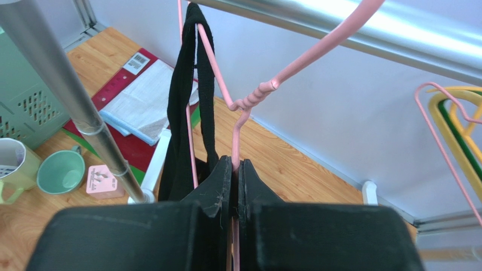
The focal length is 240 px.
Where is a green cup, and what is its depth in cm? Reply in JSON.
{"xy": [62, 168], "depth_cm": 54.0}
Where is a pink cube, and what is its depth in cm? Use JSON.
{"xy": [104, 188], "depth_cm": 50.1}
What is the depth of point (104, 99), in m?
0.632
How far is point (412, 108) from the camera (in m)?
0.452
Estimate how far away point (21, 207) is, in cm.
51.0
